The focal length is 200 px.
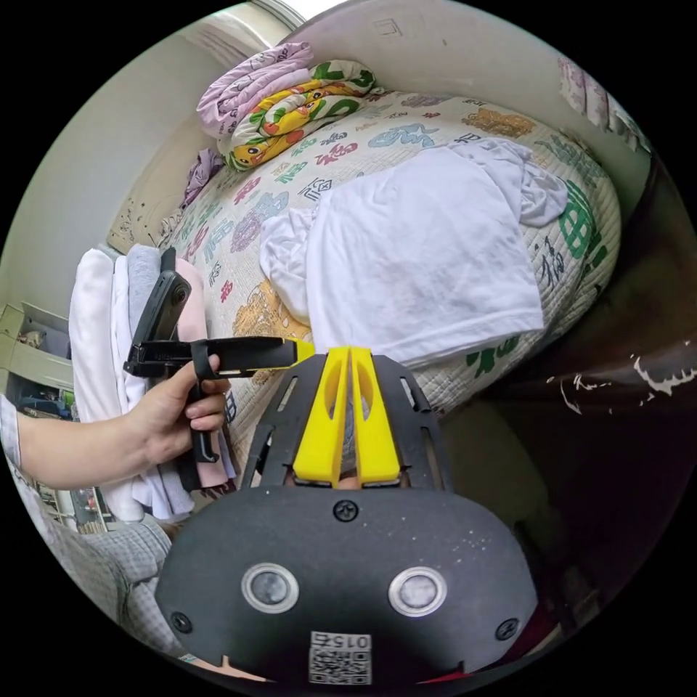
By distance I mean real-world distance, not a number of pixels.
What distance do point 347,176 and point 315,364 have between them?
407 millimetres

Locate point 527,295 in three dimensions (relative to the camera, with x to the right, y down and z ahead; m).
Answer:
(0.188, -0.060, 0.159)

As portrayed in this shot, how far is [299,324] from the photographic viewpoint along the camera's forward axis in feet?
0.882

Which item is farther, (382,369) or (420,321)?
(420,321)

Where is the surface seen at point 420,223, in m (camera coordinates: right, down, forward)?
(0.084, -0.148, 0.199)

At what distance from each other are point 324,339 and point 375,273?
9.2cm

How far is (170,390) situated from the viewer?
14.9 centimetres

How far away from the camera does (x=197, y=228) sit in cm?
62.3

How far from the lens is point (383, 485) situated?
0.193ft

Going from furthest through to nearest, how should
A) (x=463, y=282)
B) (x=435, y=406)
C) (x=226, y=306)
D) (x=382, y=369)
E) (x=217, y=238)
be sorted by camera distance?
1. (x=217, y=238)
2. (x=226, y=306)
3. (x=435, y=406)
4. (x=463, y=282)
5. (x=382, y=369)

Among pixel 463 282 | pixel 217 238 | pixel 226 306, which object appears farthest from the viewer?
pixel 217 238

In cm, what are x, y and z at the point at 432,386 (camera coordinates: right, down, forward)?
(9.6, 3.7, 21.7)

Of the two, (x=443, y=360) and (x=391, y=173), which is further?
(x=391, y=173)

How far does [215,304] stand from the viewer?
380mm

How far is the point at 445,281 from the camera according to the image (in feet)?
0.606

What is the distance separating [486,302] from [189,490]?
40.0 centimetres

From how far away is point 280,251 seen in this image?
30.4cm

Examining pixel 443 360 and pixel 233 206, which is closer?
pixel 443 360

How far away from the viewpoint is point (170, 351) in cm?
15.5

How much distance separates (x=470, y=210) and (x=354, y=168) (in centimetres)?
27.9

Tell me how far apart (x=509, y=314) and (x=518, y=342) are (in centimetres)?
8.9

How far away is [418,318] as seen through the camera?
0.641ft

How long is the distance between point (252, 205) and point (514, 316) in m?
0.615
